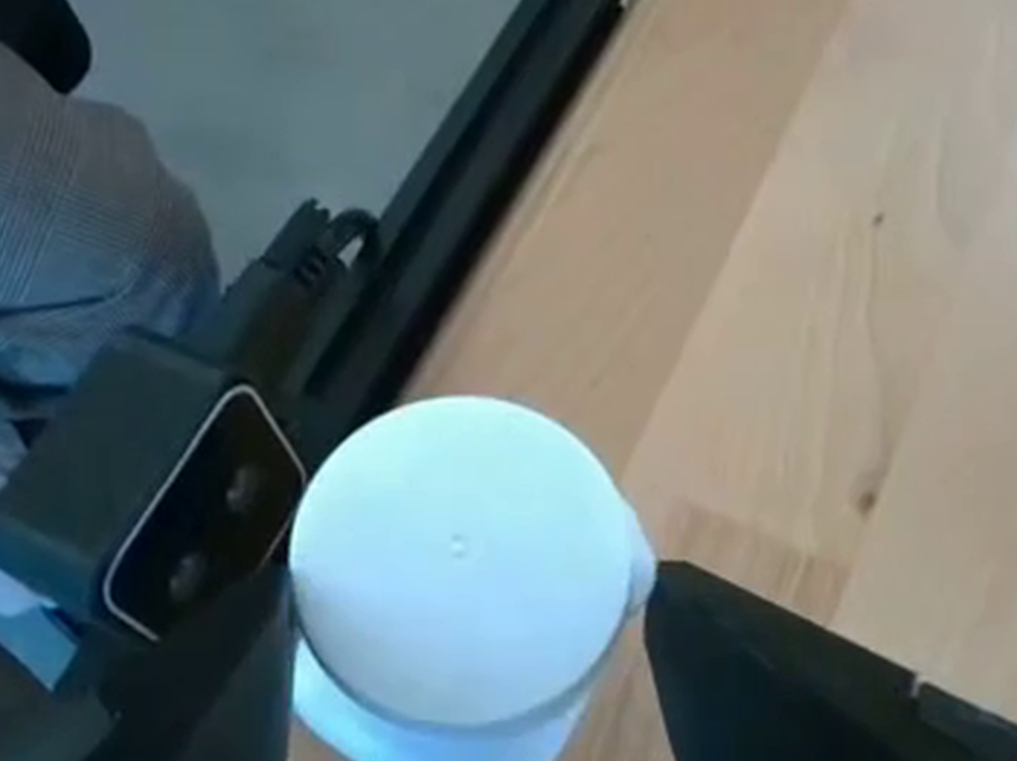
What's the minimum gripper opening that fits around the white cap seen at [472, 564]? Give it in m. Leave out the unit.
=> 0.038
